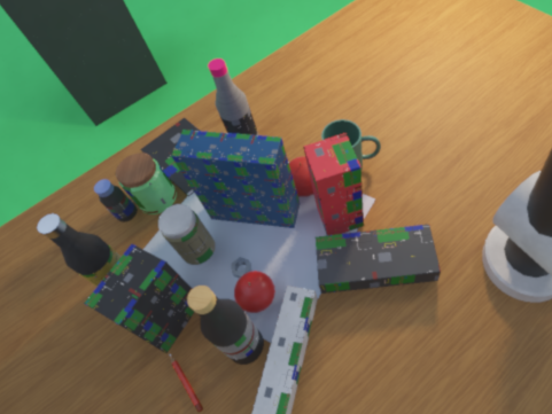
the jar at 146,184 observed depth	33.4 in
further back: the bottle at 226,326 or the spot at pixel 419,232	the spot at pixel 419,232
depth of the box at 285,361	27.5 in
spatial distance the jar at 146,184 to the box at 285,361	15.8 in
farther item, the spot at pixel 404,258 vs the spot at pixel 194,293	the spot at pixel 404,258
